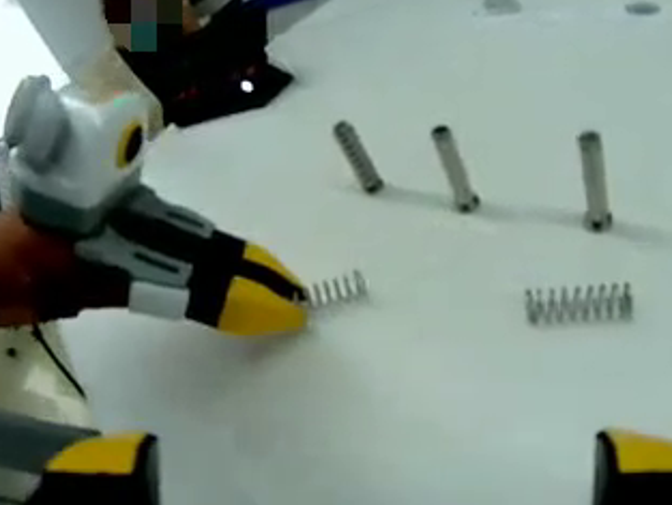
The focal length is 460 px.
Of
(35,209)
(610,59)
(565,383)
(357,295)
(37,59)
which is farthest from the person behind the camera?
(37,59)

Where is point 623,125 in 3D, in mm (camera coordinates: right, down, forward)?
(192, -84, 249)

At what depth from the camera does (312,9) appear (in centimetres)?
308.6

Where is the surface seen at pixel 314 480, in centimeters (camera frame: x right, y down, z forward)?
(-1.2, 10.8, 19.5)

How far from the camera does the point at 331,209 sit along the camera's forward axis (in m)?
0.336

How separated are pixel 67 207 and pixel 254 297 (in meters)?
0.109

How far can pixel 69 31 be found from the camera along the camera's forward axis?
3347mm

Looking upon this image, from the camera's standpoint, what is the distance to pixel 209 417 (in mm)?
252

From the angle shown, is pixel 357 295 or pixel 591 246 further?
pixel 357 295

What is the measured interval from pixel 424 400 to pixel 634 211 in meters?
0.152

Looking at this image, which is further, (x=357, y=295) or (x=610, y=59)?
(x=610, y=59)

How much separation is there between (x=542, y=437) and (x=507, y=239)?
0.115 metres

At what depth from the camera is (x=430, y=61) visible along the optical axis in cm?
44.0

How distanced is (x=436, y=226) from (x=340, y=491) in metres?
0.164

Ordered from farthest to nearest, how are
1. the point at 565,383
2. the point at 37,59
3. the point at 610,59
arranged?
1. the point at 37,59
2. the point at 610,59
3. the point at 565,383

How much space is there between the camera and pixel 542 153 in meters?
0.270

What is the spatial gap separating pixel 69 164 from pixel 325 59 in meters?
0.480

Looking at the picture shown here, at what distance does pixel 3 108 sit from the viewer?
3.161m

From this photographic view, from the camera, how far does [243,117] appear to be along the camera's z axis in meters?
0.576

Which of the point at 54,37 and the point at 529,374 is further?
the point at 54,37

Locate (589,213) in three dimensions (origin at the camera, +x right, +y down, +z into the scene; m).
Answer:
(0.134, -0.019, 0.211)

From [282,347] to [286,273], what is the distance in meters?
0.044

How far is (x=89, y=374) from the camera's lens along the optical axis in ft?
1.125
